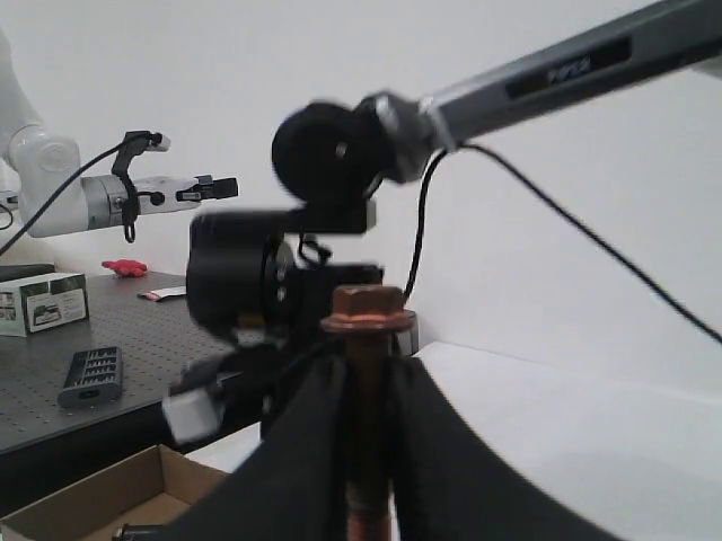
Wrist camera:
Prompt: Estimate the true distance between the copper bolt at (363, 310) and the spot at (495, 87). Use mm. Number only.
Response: 298

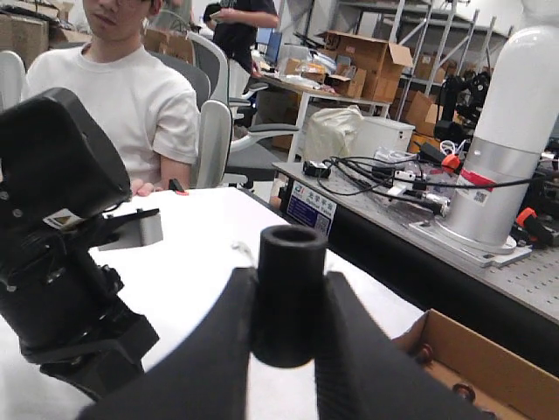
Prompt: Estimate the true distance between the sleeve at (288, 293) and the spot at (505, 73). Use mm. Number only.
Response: 591

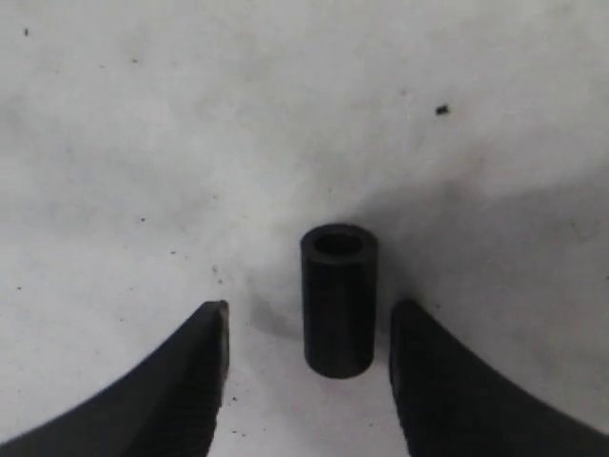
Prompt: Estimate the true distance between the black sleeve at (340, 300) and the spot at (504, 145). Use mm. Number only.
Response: 46

